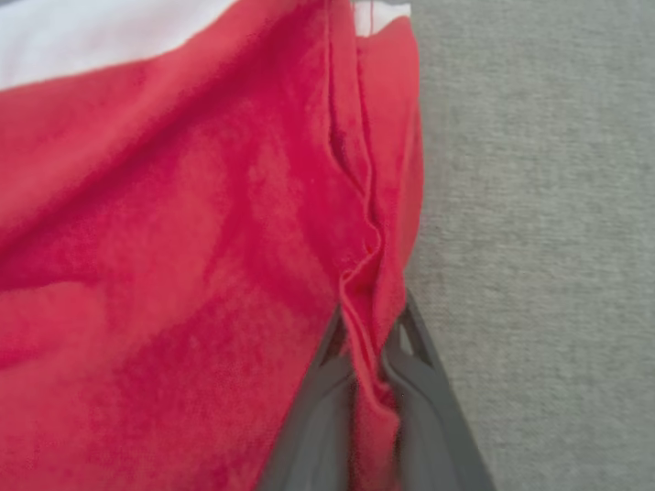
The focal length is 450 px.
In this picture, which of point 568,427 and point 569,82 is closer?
point 568,427

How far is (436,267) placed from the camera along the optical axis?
11.5 cm

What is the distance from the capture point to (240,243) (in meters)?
0.121

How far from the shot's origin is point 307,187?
0.394 feet

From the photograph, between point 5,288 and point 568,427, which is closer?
point 568,427

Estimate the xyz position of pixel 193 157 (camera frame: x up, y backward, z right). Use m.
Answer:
(0.024, -0.130, -0.036)

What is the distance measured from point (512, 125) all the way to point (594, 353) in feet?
0.224

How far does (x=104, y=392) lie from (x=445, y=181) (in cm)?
9.9

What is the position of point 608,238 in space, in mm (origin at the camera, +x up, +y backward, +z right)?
(2, -115, 78)

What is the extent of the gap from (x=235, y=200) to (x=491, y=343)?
0.077m

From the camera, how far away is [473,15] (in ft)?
0.465

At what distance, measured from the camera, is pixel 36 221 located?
125 mm

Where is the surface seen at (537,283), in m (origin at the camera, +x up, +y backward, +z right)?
(-0.010, -0.112, 0.056)

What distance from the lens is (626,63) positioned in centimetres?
13.3

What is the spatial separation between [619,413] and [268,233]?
0.102m

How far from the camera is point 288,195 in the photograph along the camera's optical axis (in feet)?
0.401

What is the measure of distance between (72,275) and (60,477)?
0.049 m

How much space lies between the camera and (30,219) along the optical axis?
12.5 centimetres

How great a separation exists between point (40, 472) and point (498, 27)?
0.559 ft

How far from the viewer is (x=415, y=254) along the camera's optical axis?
11.6 centimetres

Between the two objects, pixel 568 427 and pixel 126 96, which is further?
pixel 126 96
